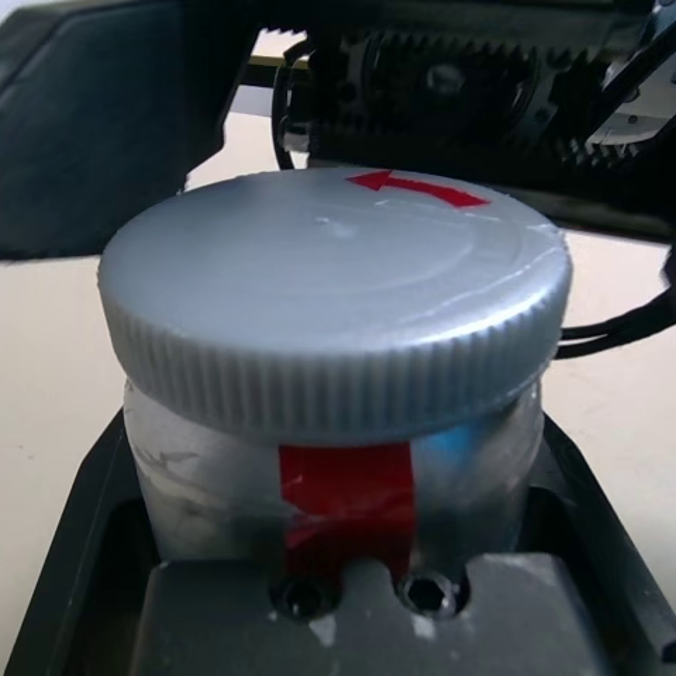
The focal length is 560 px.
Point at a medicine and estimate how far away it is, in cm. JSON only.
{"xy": [335, 337], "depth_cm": 5.5}
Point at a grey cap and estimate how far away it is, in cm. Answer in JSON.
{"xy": [313, 306], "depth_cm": 5.9}
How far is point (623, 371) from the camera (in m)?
0.33
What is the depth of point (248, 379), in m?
0.06
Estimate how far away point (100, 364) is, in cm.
30.0
